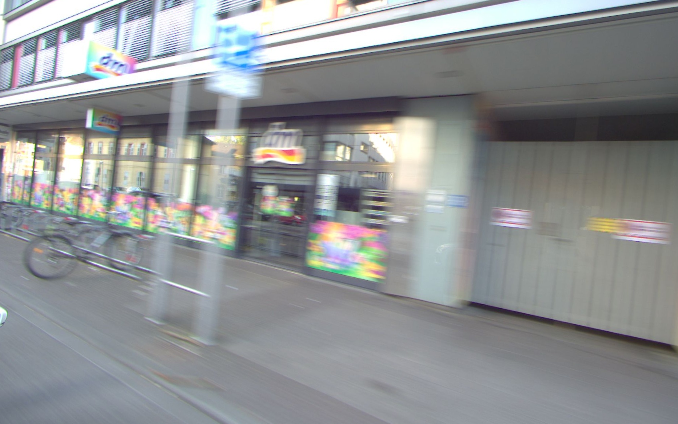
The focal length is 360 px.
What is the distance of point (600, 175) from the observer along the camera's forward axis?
5.49 m

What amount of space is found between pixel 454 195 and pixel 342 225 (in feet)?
7.46

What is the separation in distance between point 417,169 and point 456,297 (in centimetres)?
216

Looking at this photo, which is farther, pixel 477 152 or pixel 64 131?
pixel 64 131

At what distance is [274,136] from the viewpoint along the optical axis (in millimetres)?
7923

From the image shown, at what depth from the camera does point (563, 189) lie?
5.75 meters

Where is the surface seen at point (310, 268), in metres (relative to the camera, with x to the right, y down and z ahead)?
(-0.58, 1.10, 7.26)

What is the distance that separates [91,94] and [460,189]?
8974 mm

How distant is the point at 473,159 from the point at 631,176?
2254 millimetres

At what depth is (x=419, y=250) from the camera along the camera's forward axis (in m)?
6.13

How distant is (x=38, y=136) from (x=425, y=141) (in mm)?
16362

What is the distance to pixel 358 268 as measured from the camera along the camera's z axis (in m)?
6.76

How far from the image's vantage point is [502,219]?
615 centimetres

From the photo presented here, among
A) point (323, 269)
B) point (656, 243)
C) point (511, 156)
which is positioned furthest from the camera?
point (323, 269)

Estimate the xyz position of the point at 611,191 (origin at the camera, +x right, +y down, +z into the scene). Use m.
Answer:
(4.15, -0.29, 5.42)

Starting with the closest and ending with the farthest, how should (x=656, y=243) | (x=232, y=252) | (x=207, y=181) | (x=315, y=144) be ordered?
1. (x=656, y=243)
2. (x=232, y=252)
3. (x=315, y=144)
4. (x=207, y=181)

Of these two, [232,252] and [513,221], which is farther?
[232,252]

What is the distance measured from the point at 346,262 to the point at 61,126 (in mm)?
12689

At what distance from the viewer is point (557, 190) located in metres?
5.80

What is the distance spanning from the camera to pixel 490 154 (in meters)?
6.34

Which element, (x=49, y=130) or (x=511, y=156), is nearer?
(x=511, y=156)

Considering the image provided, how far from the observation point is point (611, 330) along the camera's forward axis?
209 inches

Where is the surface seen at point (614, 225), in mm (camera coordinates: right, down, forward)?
(4176, 197, 5386)
